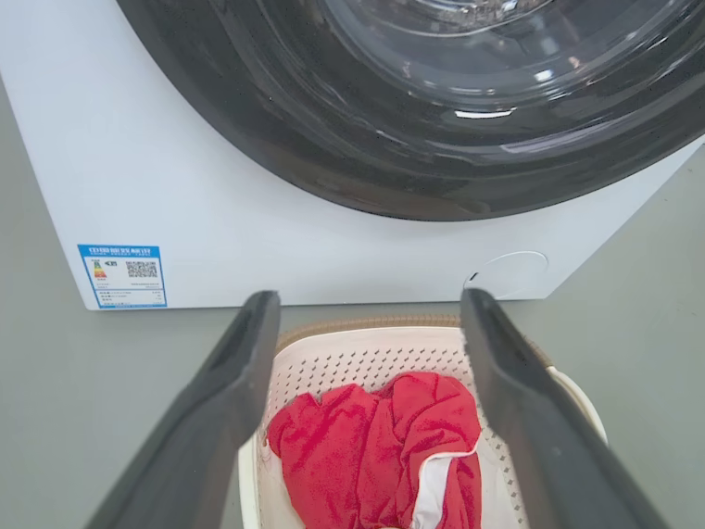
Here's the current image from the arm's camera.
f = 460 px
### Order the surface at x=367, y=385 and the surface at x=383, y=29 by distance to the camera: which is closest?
When the surface at x=367, y=385 and the surface at x=383, y=29 are compared by distance to the camera, the closer is the surface at x=383, y=29.

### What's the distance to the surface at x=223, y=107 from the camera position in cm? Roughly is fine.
The camera sees the surface at x=223, y=107 at a depth of 26cm.

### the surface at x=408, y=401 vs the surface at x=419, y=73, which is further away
In terms of distance to the camera, between the surface at x=408, y=401 and the surface at x=419, y=73 the larger belongs to the surface at x=408, y=401.

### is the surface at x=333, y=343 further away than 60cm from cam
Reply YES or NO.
NO

